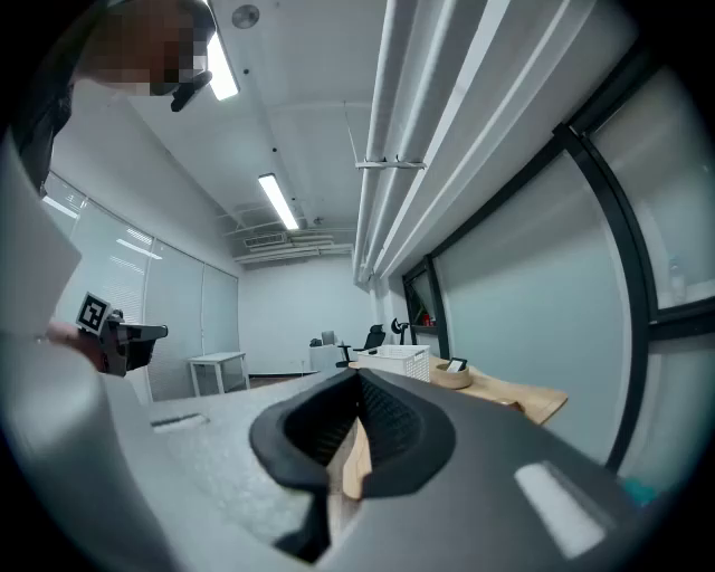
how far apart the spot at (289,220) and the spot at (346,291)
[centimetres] about 199.7 centimetres
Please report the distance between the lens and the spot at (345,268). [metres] about 4.002 metres
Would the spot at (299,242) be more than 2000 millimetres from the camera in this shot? yes
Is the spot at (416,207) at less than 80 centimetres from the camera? no
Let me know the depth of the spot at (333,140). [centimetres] about 176.2 centimetres
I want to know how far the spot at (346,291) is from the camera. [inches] about 153.3 inches
